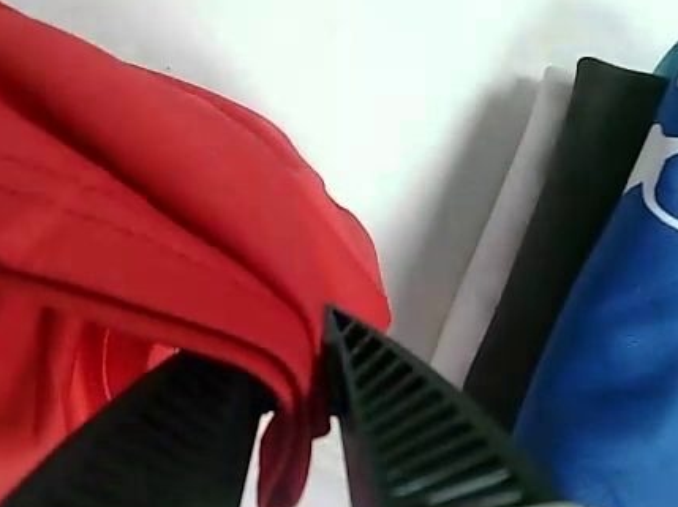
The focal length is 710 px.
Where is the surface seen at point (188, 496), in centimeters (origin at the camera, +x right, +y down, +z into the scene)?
(-1.8, 2.9, 8.8)

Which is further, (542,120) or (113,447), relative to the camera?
(542,120)

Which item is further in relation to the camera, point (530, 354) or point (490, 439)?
point (530, 354)

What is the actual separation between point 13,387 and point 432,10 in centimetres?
16.8

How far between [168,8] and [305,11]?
42 millimetres

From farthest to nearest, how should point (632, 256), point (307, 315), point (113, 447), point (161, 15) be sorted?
point (161, 15), point (632, 256), point (307, 315), point (113, 447)

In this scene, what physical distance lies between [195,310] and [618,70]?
15.1 cm

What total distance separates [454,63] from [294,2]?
56 mm

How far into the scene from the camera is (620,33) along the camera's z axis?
243mm

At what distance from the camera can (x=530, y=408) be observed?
17.3 centimetres

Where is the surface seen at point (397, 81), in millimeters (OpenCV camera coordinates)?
(19, -56, 228)

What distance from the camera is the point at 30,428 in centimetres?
19.0

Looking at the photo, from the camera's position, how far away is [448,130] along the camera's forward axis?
23.2 cm

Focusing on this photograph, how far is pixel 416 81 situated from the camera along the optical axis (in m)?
0.230

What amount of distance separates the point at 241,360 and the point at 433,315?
127 millimetres

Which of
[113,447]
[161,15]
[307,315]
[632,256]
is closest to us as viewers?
[113,447]

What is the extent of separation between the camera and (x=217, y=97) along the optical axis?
0.212 meters

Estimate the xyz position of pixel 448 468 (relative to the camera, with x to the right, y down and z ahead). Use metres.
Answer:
(0.014, 0.027, 0.091)

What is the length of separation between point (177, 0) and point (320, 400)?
0.143 m

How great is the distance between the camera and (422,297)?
233 millimetres

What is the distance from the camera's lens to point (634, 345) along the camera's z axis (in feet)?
0.546

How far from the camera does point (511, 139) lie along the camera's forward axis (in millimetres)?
237

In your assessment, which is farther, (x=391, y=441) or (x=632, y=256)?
(x=632, y=256)
